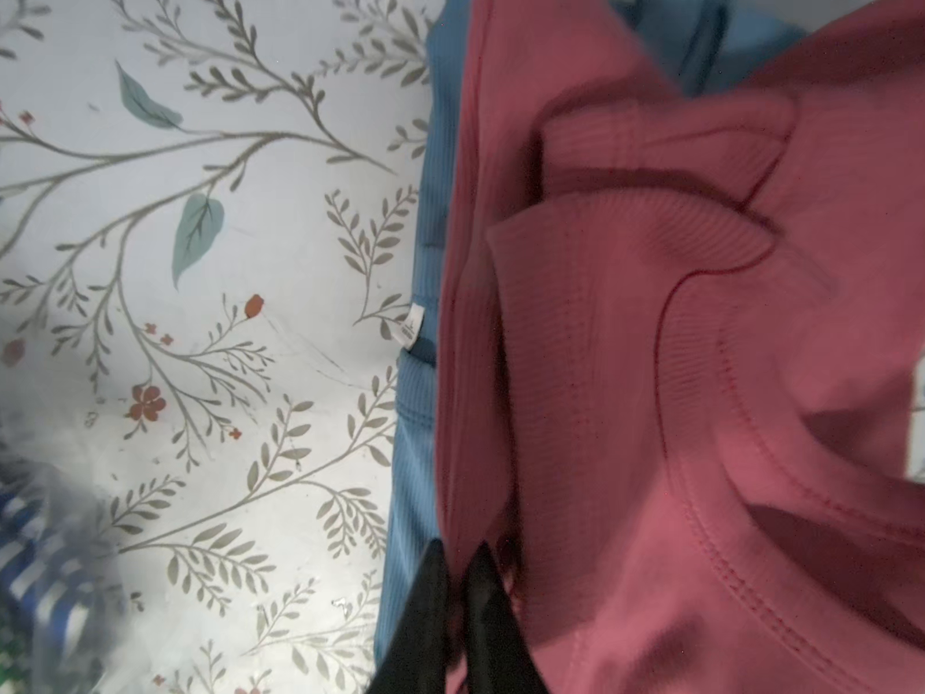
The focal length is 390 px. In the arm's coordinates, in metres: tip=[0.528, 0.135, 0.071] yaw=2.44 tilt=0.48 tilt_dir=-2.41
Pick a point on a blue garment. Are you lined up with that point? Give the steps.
Blue garment: at (415, 420)
Going straight down, the gripper lands at: (464, 562)
Offset right in the picture ≈ -0.015 m
Offset up in the picture ≈ 0.024 m
Picture right, in the arm's axes = (cos(yaw), sin(yaw)) = (cos(2.44), sin(2.44)) = (-0.764, 0.645)
Picture up, in the arm's axes = (-sin(yaw), cos(yaw)) = (-0.645, -0.764)
Move = offset right · picture right + offset up · picture up = -0.015 · (-0.764, 0.645) + 0.024 · (-0.645, -0.764) = (-0.004, -0.028) m
Target = tip + move = (0.528, 0.135) + (-0.004, -0.028) = (0.524, 0.107) m
Distance to move = √((-0.004)² + (-0.028)²) = 0.028 m
Lined up (within 0.02 m)? 0.028 ≥ 0.02, so no
